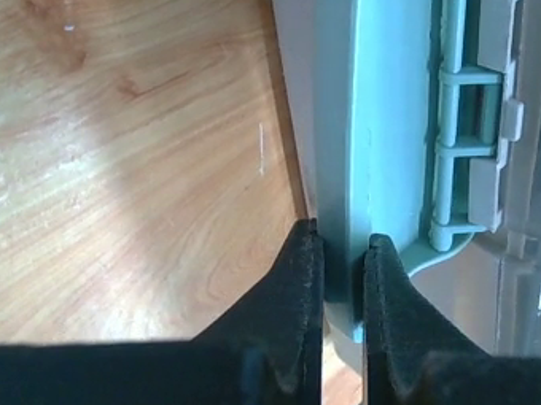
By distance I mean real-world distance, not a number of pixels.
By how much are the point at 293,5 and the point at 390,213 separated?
0.095 metres

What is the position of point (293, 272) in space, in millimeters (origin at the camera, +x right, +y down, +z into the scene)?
(4, 12, 110)

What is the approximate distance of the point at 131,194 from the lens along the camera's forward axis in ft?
0.694

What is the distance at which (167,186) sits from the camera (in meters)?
0.221

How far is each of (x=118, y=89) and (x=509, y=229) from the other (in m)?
0.122

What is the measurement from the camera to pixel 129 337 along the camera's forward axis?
9.32 inches

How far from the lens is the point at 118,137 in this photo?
0.199m

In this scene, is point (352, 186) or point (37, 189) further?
point (37, 189)

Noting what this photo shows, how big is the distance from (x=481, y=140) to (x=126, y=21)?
108mm

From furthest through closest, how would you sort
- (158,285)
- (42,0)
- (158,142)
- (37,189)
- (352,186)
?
(158,285) → (158,142) → (37,189) → (42,0) → (352,186)

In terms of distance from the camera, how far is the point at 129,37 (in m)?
0.188

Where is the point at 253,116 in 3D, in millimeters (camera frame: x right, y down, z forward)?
(-6, -33, 236)

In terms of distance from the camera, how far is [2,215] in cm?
18.4

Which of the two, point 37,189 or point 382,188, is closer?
point 382,188

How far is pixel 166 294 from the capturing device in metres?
0.241

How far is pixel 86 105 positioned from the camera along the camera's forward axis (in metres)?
0.188

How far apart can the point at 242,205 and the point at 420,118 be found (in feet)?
0.384

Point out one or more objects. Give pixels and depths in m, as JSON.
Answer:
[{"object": "teal latch", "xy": [393, 92], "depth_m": 0.131}]
